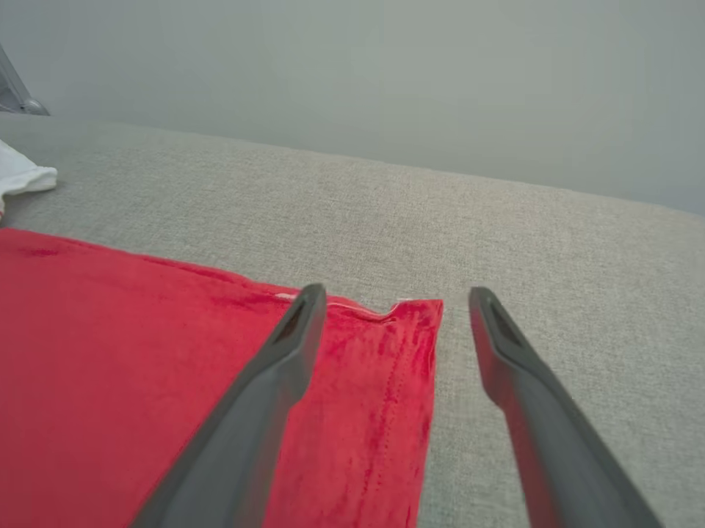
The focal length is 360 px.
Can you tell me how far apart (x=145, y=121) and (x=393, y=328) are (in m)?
0.655

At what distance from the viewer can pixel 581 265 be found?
235 millimetres

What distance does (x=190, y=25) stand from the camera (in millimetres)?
496

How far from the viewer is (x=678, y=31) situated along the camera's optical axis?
33.5cm

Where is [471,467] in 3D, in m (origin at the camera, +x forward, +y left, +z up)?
(0.148, -0.050, -0.086)

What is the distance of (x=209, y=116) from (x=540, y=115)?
49.2 cm

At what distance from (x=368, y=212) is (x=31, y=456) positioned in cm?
21.9

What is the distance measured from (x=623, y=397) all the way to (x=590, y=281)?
8.1 centimetres

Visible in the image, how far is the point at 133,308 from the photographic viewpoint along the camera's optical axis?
0.652 feet

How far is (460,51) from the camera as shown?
16.29 inches

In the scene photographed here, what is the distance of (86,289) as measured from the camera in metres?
0.208

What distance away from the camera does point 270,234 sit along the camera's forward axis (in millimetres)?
247

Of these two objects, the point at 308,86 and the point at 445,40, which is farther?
the point at 308,86

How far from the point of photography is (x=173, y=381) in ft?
0.564

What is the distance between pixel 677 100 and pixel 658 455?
16.95 inches

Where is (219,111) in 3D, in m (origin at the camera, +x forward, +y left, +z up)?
(0.579, 0.207, 0.239)

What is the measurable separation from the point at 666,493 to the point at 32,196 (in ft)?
1.373

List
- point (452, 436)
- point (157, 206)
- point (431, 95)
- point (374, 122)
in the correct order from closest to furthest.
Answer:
point (452, 436), point (157, 206), point (431, 95), point (374, 122)

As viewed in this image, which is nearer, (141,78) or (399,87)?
(399,87)

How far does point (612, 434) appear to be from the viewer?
0.156 m

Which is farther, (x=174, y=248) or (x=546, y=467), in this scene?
(x=174, y=248)

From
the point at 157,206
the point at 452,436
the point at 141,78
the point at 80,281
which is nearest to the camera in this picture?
the point at 452,436

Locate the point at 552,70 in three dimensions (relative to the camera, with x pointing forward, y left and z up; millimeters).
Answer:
(397, -232, 227)
